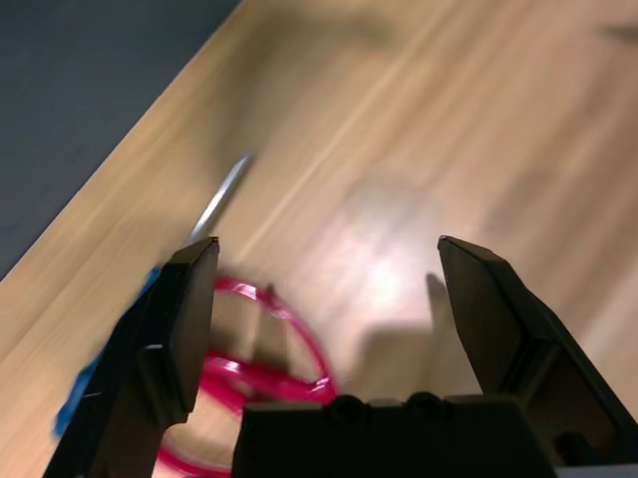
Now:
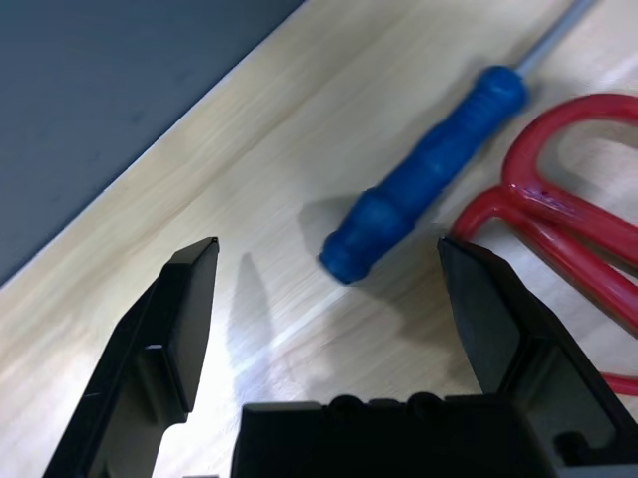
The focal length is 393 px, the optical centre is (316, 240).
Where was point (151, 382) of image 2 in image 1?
on the gripper
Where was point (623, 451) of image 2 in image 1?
on the gripper
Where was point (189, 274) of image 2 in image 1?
on the gripper
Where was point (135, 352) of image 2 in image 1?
on the gripper
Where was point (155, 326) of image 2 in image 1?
on the gripper
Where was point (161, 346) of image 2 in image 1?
on the gripper
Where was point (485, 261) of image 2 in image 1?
on the gripper
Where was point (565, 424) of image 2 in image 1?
on the gripper
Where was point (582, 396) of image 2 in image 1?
on the gripper
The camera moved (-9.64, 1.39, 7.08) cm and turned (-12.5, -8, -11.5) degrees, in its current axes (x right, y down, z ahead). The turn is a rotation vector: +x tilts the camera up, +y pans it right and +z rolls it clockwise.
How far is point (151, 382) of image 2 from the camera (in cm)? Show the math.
Match in image 1: it moves with the camera, so can't triangulate
Estimated depth ≈ 7.9 cm
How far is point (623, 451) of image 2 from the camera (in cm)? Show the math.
Match in image 1: it moves with the camera, so can't triangulate
Estimated depth ≈ 6.1 cm
